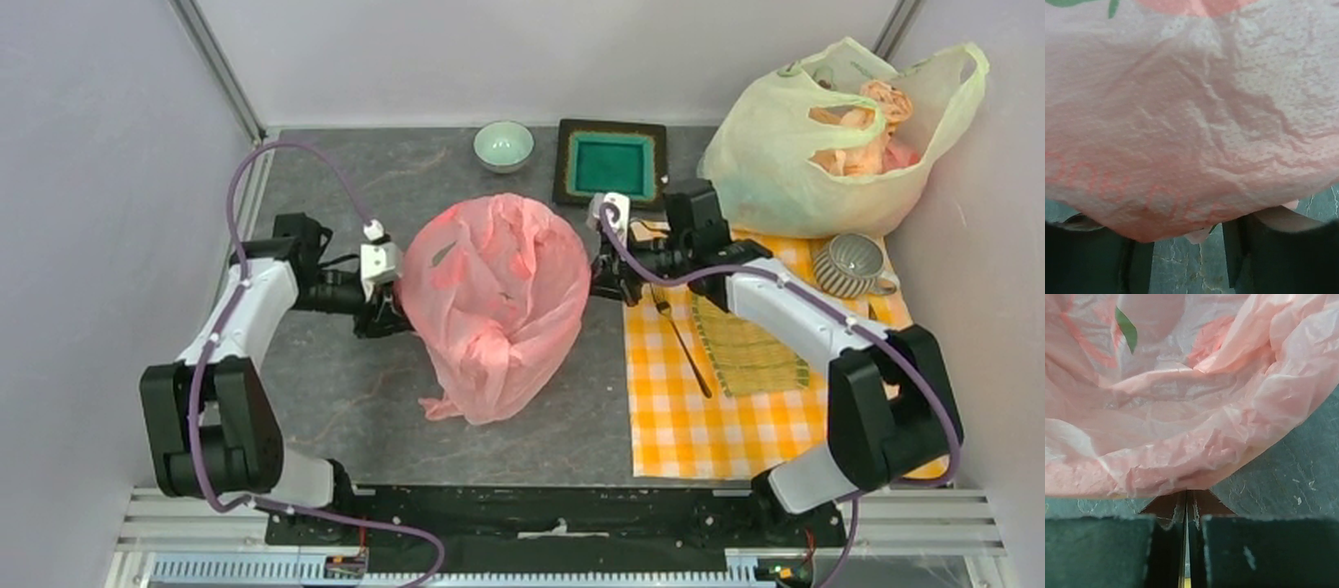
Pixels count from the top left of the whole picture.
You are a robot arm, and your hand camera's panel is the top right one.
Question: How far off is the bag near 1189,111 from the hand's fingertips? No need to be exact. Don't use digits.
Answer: ninety millimetres

